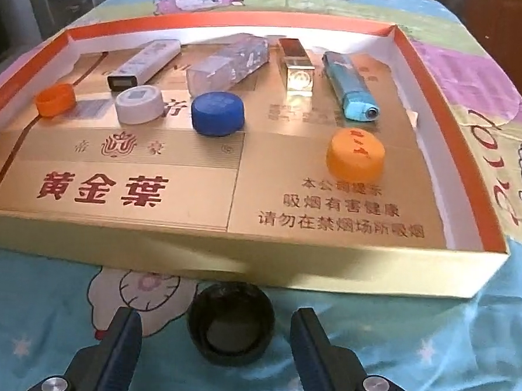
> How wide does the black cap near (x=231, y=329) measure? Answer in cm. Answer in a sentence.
I'd put it at 3.1 cm.
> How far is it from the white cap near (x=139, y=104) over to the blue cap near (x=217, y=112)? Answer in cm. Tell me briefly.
4.7 cm or so.
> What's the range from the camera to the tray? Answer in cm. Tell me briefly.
Close to 12.8 cm.
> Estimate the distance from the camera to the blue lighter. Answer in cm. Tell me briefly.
About 19.5 cm from the camera.
